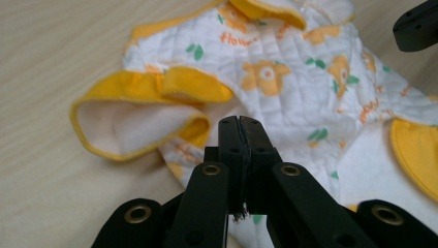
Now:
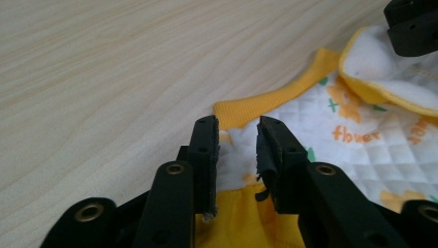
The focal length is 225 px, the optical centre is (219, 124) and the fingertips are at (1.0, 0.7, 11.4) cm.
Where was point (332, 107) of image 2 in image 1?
[220, 20]
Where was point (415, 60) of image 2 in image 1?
out of view
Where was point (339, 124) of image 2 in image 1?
[225, 31]
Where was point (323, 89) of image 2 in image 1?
[214, 9]
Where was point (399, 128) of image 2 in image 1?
[272, 32]
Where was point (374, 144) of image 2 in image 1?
[253, 44]
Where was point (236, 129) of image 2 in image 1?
[142, 39]
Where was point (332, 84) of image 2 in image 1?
[222, 6]
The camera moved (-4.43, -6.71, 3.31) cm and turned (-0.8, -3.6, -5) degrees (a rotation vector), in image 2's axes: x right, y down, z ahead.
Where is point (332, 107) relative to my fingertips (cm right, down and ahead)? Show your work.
In image 1: (220, 20)
Lens distortion: small
Corrected for the turn = (220, 20) rotated by (0.8, 3.6, 5) degrees = (243, 17)
Shift in y = 17 − 107 = -90 px
Pixels from centre = 17 − 124 = -107 px
Depth = (focal length × move down − pixels from centre × move ahead) ÷ shift = (225 × (-6.71) − (-107) × 3.31) ÷ (-90) = (-1509.75 − (-354.17)) ÷ (-90) = -1155.58 ÷ (-90) = 12.8 cm
Right of the camera = (x − centre x) × depth ÷ focal length = (332 − 219) × 12.8 ÷ 225 = 6.4 cm
Down from the camera = (y − centre y) × depth ÷ focal length = (107 − 124) × 12.8 ÷ 225 = -1.0 cm
Offset = (right, down, depth) − fingertips = (6.4, -1.0, 12.8) − (1.0, 0.7, 11.4) = (5.4, -1.7, 1.4) cm
Between the fingers? no
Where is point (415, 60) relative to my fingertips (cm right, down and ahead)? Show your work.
In image 1: out of view, so can't triangulate
Estimated depth ≈ 16.2 cm
Right of the camera ≈ 14.3 cm
Down from the camera ≈ -4.6 cm
Offset = (right, down, depth) − fingertips = (14.3, -4.6, 16.2) − (1.0, 0.7, 11.4) = (13.3, -5.3, 4.8) cm
Between the fingers? no
